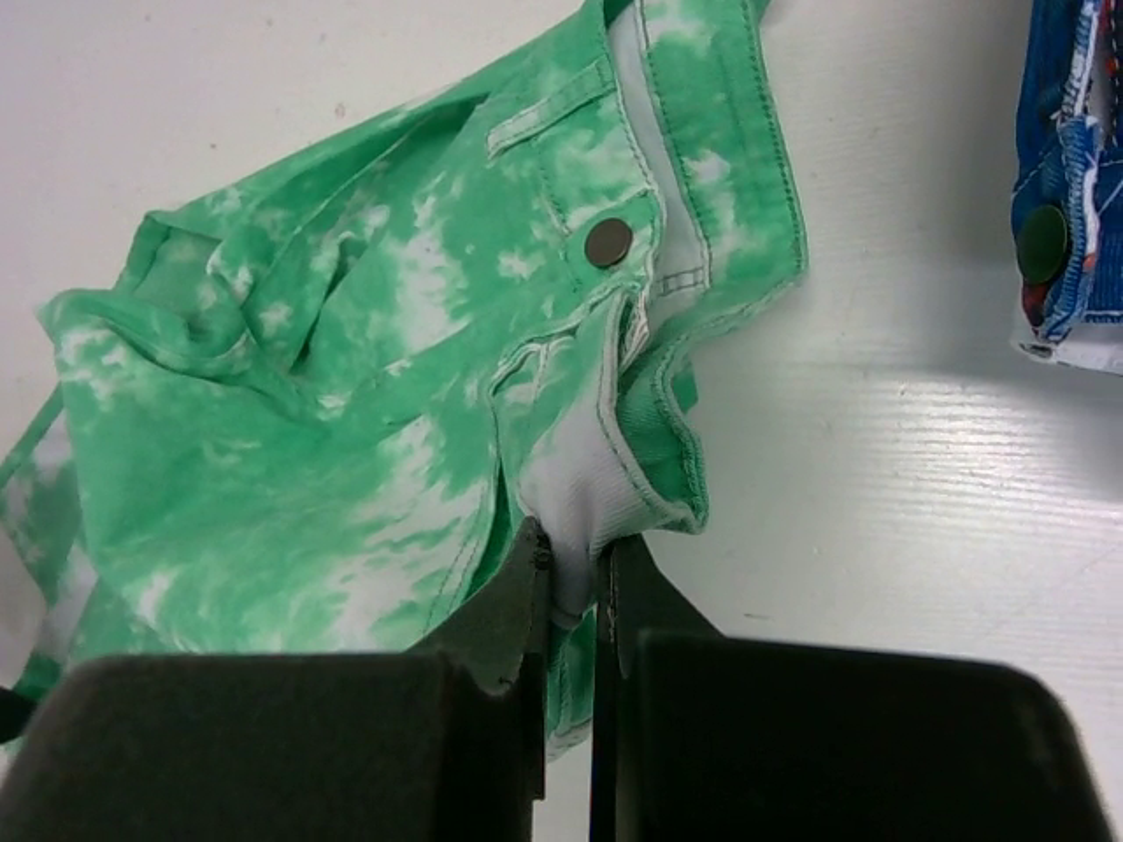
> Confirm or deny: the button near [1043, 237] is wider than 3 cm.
nope
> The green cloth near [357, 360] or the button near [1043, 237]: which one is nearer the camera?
button
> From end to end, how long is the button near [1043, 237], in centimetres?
2.1
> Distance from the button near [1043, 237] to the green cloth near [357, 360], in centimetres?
27.4
